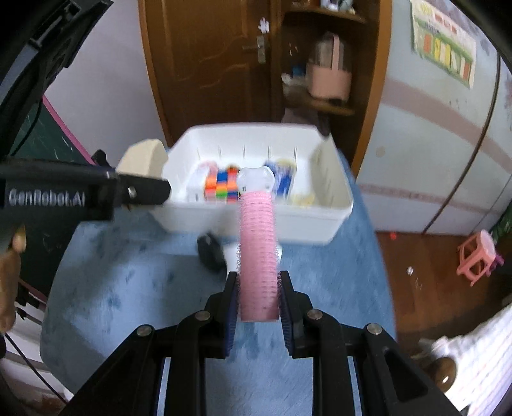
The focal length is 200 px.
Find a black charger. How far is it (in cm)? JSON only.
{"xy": [210, 253], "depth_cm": 23.8}
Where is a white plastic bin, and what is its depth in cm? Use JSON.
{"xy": [320, 221], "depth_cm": 24.5}
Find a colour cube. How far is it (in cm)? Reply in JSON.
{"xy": [222, 187], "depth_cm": 30.3}
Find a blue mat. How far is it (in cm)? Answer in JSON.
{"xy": [134, 288], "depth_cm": 25.2}
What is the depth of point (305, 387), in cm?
17.2
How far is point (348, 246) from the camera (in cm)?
29.1
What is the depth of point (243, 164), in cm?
43.0
